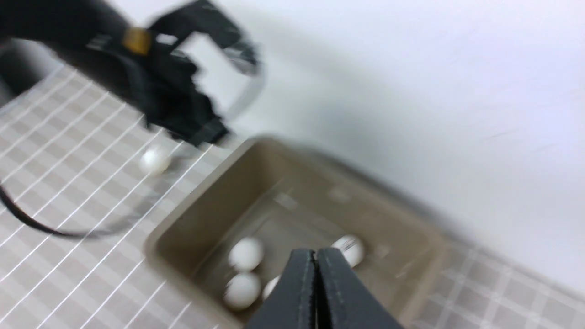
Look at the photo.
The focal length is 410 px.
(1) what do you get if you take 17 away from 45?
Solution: you get 28.
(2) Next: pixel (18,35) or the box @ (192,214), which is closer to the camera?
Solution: Pixel (18,35)
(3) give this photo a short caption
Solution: robot gripper over an open box
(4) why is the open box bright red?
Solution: it isn't red, it's a dull brownish colour.
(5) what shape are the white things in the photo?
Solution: round, like balls
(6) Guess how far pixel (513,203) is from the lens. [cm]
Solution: 48.4 cm
